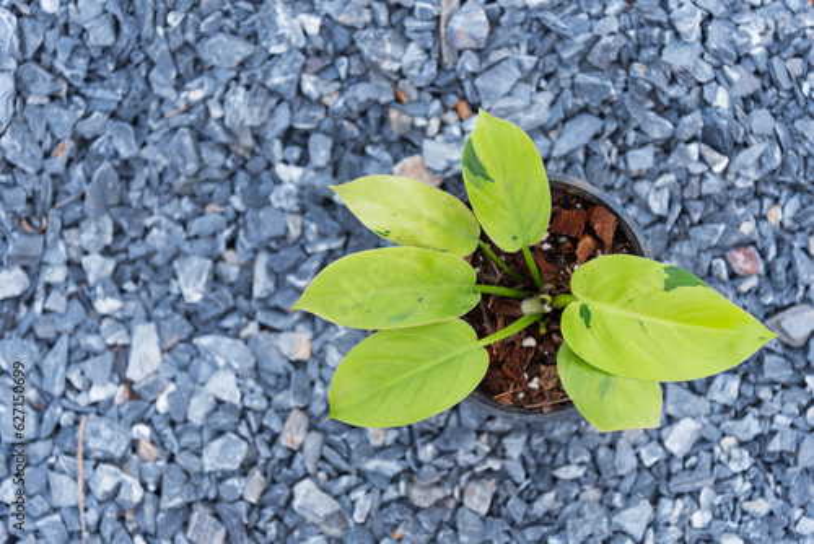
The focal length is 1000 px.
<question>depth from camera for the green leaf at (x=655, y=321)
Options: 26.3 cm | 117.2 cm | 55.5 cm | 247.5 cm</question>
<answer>55.5 cm</answer>
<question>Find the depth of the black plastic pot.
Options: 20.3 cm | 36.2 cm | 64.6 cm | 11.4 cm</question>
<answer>64.6 cm</answer>
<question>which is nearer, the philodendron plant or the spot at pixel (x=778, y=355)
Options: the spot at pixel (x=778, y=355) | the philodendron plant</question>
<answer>the philodendron plant</answer>
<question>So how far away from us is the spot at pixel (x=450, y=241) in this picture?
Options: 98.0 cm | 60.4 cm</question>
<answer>60.4 cm</answer>
